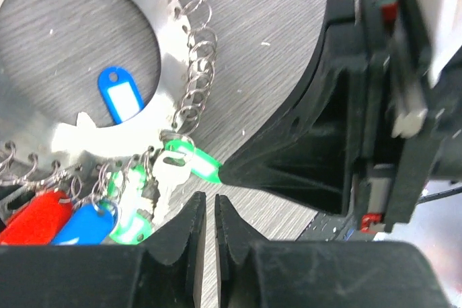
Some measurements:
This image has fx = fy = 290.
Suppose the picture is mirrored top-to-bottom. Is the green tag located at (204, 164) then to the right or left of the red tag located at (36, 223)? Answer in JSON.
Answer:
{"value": "right"}
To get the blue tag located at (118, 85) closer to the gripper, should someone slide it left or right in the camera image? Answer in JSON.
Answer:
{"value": "right"}
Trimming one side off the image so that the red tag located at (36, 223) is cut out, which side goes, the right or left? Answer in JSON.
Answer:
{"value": "left"}
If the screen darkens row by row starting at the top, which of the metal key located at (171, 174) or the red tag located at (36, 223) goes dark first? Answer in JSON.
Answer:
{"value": "the metal key"}
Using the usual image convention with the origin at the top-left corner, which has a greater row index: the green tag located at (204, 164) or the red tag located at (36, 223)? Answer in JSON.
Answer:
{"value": "the red tag"}
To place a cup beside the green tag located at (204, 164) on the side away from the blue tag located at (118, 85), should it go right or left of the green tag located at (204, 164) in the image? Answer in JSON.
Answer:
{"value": "right"}
